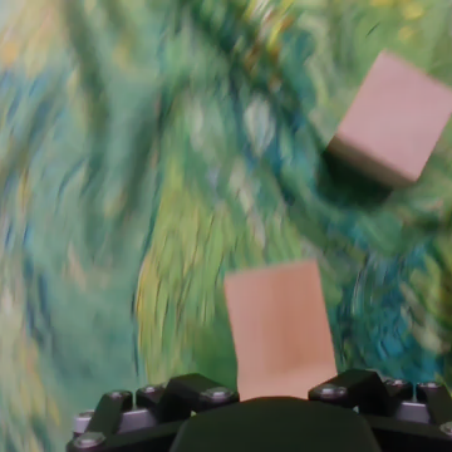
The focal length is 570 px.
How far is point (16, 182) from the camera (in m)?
0.39
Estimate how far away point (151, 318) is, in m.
0.39
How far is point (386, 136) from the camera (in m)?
0.34
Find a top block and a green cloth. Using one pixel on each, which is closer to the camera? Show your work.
Top block: pixel (393, 124), depth ≈ 34.5 cm
Green cloth: pixel (145, 124), depth ≈ 39.1 cm
Compare the depths: 34.5 < 39.1
Closer to the camera: top block
